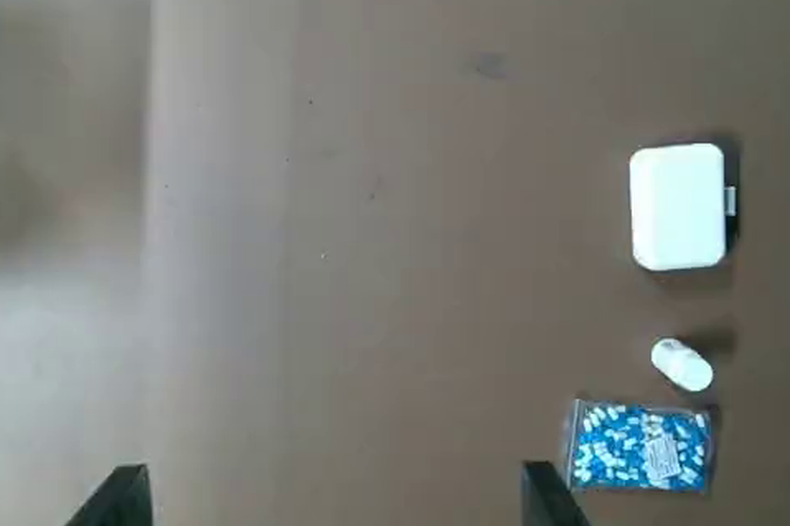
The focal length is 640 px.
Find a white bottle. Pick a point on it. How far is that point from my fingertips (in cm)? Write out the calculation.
Where the fingertips would meet: at (341, 468), depth ≈ 15.6 cm
White bottle: at (683, 366), depth ≈ 56.1 cm
Forward = object depth − fingertip depth = 56.1 − 15.6 = 40.5 cm
Right of the fingertips ≈ 28.0 cm
Down from the fingertips ≈ 5.3 cm
Straight-line distance = √(forward² + right² + down²) = √(40.5² + 28.0² + 5.3²) = 49.5 cm
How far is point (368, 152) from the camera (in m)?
0.58
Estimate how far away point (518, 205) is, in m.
0.59
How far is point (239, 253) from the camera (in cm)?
59.5
